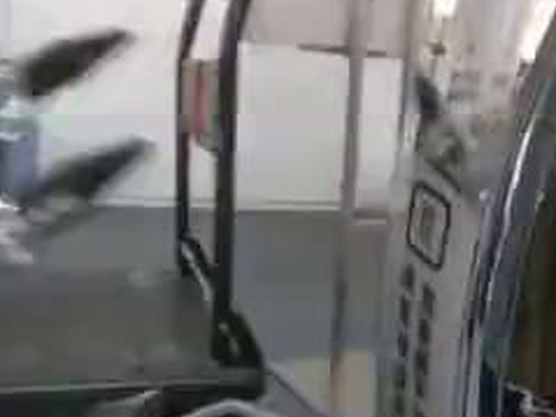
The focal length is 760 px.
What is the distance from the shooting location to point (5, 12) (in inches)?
113.43

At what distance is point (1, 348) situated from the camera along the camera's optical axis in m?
1.099

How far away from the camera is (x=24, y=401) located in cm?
97.6

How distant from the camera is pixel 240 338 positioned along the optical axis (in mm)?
1082

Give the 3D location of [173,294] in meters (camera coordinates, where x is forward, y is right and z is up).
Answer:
(1.376, -0.188, -0.155)

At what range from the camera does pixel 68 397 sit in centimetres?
98.3

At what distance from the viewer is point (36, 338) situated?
1133 millimetres

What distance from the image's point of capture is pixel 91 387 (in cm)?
98.9

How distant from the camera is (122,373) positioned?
1.027 m

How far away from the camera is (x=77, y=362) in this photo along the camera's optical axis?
3.490ft
